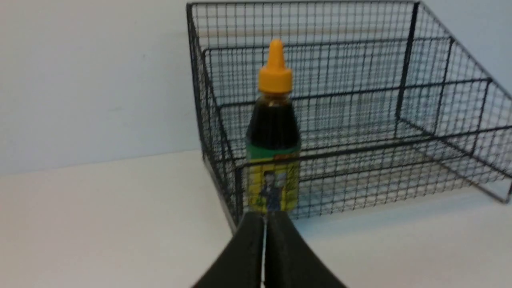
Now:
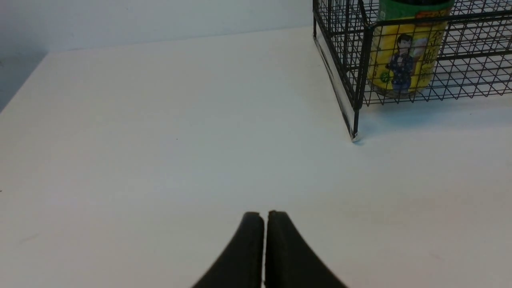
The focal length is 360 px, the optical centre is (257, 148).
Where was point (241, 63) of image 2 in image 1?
[131, 187]
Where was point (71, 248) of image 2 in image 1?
out of view
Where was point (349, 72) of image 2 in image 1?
[228, 198]
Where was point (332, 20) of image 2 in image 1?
[214, 150]
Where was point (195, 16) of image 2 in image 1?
[85, 143]
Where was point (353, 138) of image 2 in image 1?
hidden
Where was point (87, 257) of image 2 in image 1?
out of view
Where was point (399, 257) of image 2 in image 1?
out of view
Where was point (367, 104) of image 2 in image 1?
hidden
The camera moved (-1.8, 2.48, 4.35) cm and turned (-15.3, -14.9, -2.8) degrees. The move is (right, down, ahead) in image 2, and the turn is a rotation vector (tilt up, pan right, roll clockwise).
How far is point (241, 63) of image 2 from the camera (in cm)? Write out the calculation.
Match in image 1: (131, 187)
Lens distortion: small
Without the rotation = (131, 187) rotated by (15.3, 14.9, 2.8) degrees = (230, 87)
Shift in y = 87 - 63 = 24 px
Pixels from centre = 87 - 148 = -61 px
Depth = (focal length * move down - pixels from centre * move ahead) / shift = (360 * 2.48 - (-61) * 4.35) / 24 = (892.8 - (-265.35)) / 24 = 1158.15 / 24 = 48.3 cm
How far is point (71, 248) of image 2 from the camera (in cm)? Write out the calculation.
Match in image 1: out of view, so can't triangulate
Estimated depth ≈ 28.1 cm
